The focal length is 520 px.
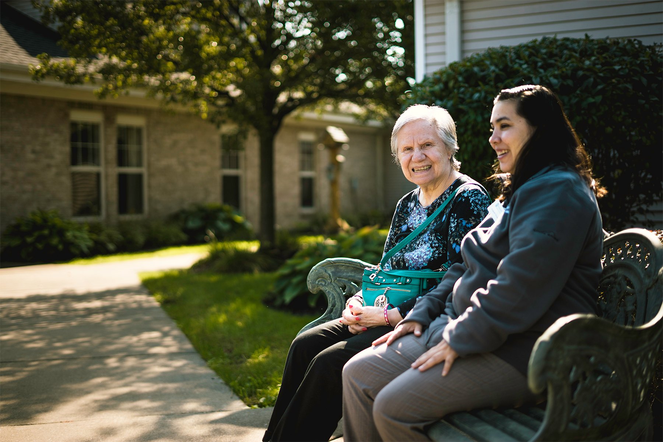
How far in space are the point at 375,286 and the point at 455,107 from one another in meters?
2.34

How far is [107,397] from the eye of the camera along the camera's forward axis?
354 centimetres

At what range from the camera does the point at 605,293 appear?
2.12 meters

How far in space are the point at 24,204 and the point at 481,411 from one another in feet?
38.0

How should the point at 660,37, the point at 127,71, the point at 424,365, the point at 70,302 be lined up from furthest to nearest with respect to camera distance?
the point at 127,71 → the point at 70,302 → the point at 660,37 → the point at 424,365

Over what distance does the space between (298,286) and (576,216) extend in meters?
4.66

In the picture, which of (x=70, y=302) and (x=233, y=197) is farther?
(x=233, y=197)

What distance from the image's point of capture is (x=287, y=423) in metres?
2.31

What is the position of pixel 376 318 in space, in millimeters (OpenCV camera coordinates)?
(210, 453, 2408)

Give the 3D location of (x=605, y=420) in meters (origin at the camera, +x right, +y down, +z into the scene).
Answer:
(0.88, 0.64, 1.67)

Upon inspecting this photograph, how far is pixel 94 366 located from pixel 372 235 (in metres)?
3.77

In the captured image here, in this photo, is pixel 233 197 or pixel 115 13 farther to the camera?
pixel 233 197

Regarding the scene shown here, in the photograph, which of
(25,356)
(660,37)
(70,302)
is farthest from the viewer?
(70,302)

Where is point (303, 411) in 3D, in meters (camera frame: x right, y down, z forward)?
(-0.13, 0.85, 2.31)

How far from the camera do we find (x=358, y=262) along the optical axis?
2.98 m

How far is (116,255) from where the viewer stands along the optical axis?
11.3 metres

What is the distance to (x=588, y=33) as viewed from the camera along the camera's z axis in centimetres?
588

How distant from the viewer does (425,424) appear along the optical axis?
1822 millimetres

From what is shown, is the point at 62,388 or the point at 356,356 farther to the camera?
the point at 62,388

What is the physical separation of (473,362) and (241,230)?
38.5 feet

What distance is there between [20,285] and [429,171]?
7.46 meters

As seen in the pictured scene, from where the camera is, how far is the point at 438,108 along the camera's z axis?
104 inches

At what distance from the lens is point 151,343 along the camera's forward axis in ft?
16.2
